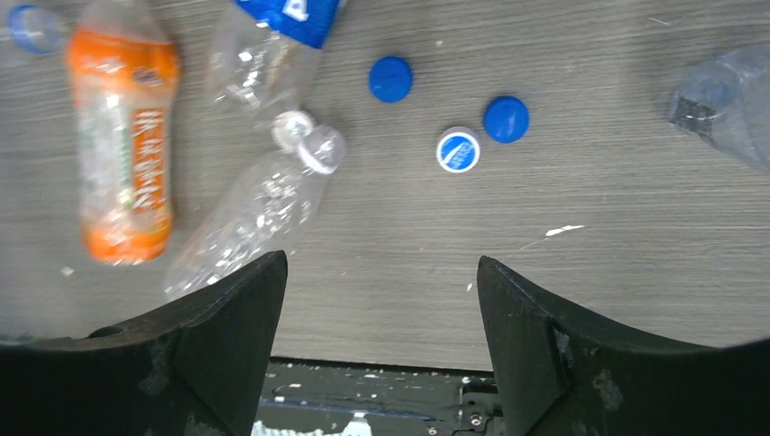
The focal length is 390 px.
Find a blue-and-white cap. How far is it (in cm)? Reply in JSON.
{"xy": [458, 151], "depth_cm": 27.3}
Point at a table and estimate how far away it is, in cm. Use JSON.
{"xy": [382, 263], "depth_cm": 34.2}
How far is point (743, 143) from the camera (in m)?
0.19
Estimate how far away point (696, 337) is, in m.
0.32
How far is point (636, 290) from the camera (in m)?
0.31
